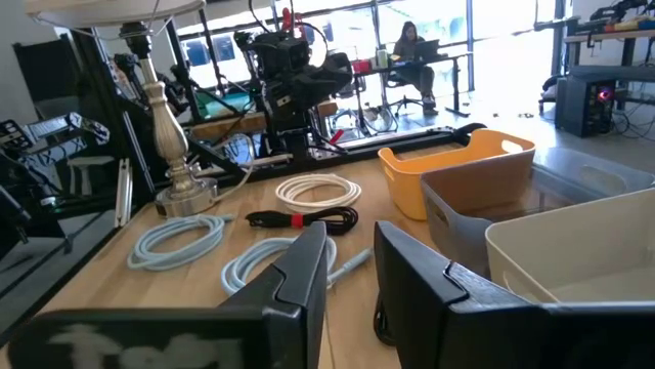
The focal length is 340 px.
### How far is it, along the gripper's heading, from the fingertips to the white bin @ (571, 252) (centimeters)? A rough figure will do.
About 16 cm.

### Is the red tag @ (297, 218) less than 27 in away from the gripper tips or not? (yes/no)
yes

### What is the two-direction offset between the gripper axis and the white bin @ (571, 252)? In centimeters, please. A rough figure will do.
Shift 21 cm to the right and 11 cm down.

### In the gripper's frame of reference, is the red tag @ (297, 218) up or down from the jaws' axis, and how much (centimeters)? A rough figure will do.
For the arm to point straight at the red tag @ (297, 218), its up/down shift in the gripper's own frame is 18 cm down.

